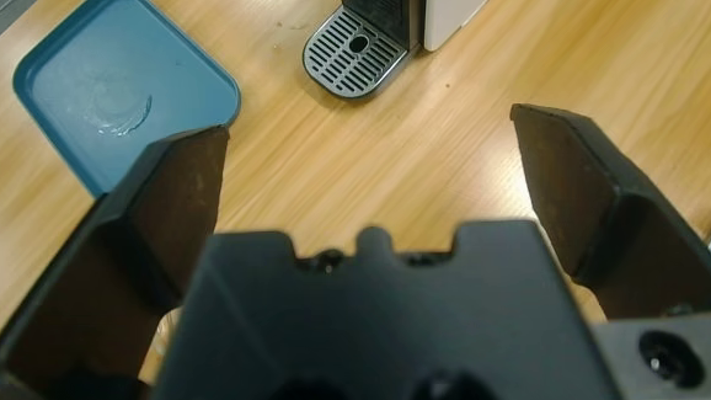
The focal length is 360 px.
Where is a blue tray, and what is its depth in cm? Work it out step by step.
Position in the image: (115, 81)
Opposite edges: (53, 143), (187, 38)
Apparent size = √((187 - 53)² + (143 - 38)²) = 170 px
Real size ≈ 17.2 cm
Depth = focal length · real size / apparent size = 360 · 17.2 / 170 = 36.4 cm
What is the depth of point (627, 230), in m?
0.077
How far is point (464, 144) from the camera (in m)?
0.330
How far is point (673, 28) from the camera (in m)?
0.338
